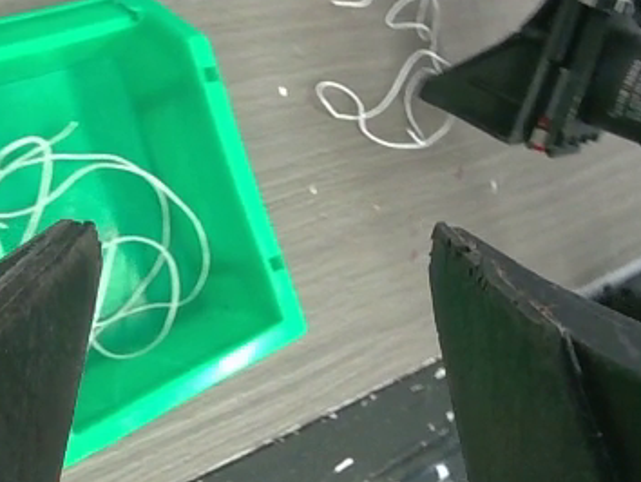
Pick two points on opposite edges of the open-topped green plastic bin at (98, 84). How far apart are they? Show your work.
Physical span ≈ 18.0 cm
Edges: (31, 13), (198, 393)
Span in pixels = √((198 − 31)² + (393 − 13)²) = 415 px
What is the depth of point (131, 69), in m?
0.358
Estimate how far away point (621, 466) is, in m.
0.068
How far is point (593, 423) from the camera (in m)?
0.074
